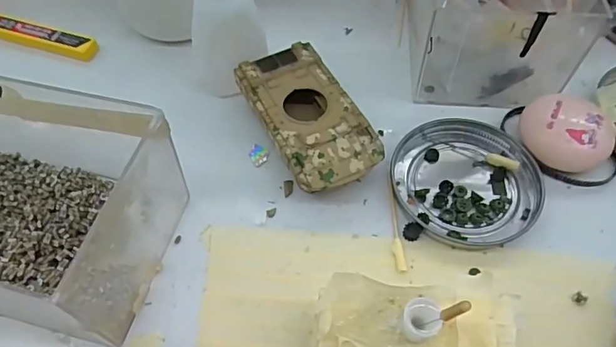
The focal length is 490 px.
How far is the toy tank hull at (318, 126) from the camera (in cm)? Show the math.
Edge pixels: (272, 53), (350, 182)
Real size ≈ 8.6 cm
Size in pixels = sqrt((350 - 272)^2 + (182 - 53)^2) = 151 px
Depth = focal length * real size / size in pixels = 490 * 8.6 / 151 = 27.9 cm
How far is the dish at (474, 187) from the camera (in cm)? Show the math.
Edge pixels: (390, 183), (543, 183)
Real size ≈ 8.4 cm
Size in pixels = 543 - 390 = 153 px
Depth = focal length * real size / size in pixels = 490 * 8.4 / 153 = 26.9 cm
